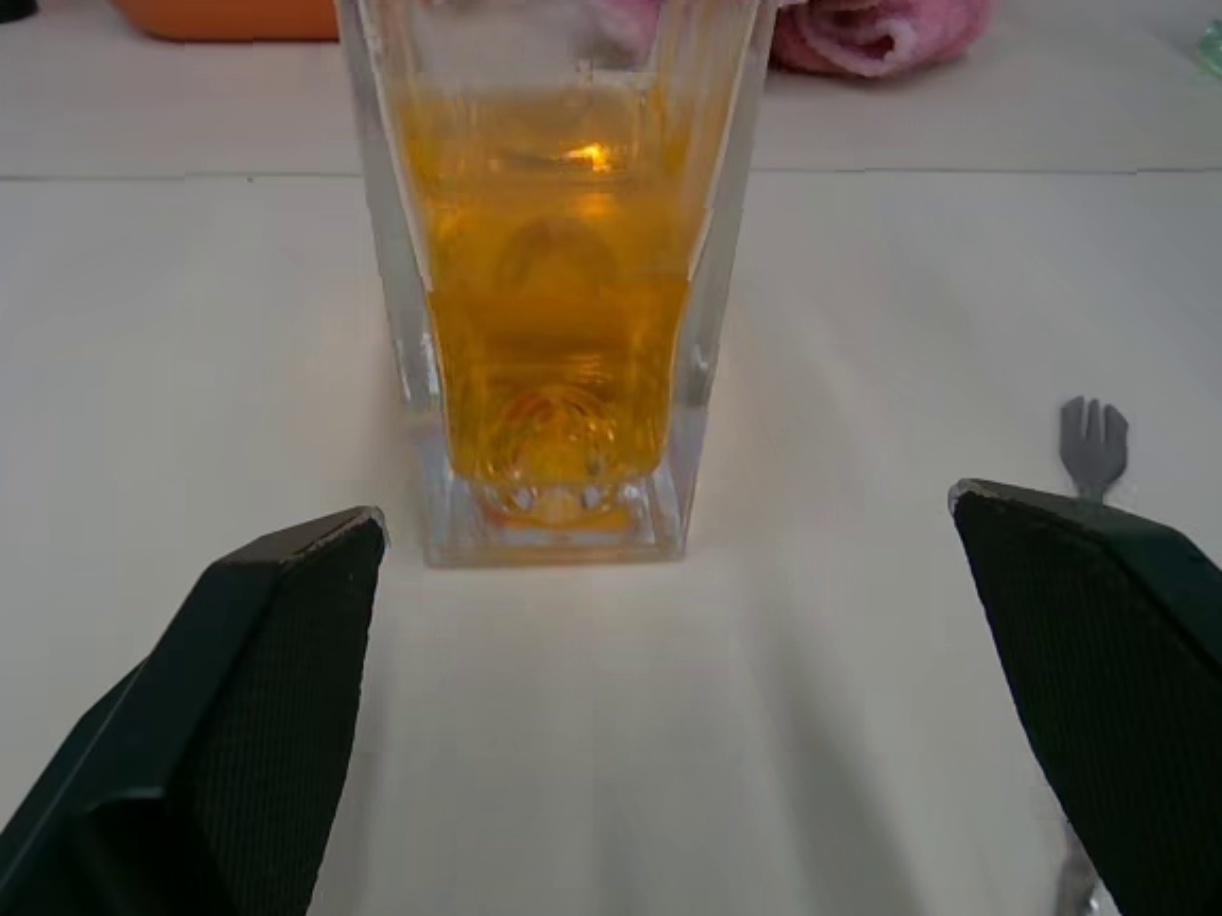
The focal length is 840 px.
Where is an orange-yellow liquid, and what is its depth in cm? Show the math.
Pixel: (557, 211)
Edges: (431, 297), (687, 278)
Span in the image = √((687 − 431)² + (297 − 278)²) = 257 px
Real span ≈ 4.3 cm
Depth = focal length × real span ÷ span in the image = 840 × 4.3 ÷ 257 = 14.1 cm
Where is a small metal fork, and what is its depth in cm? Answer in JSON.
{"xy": [1091, 426], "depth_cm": 20.0}
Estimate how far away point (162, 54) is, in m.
0.365
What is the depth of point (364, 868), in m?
0.122
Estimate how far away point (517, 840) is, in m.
0.127
